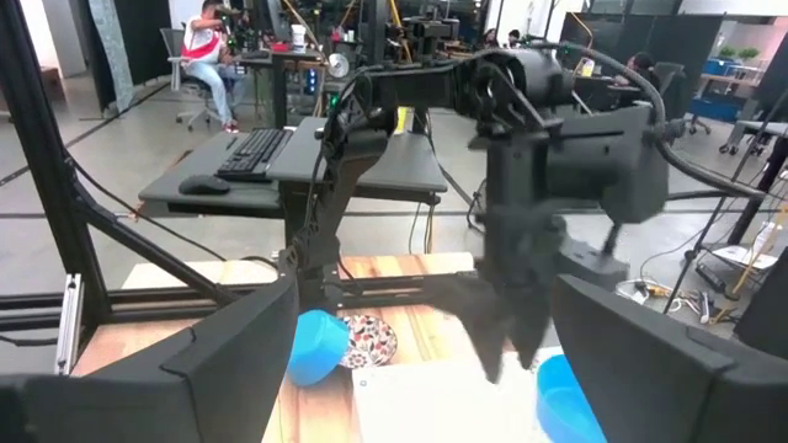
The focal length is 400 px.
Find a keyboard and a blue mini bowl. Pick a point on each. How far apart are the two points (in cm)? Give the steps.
Keyboard: at (244, 166), depth ≈ 113.1 cm
Blue mini bowl: at (321, 340), depth ≈ 58.3 cm
Gap in the image plane ≈ 45.8 cm
Depth gap = 113.1 - 58.3 = 54.8 cm
Distance = √(gap in the image plane² + depth gap²) = √(45.8² + 54.8²) = 71.4 cm
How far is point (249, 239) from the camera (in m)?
2.444
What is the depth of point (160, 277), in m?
0.808
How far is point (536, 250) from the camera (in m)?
0.318
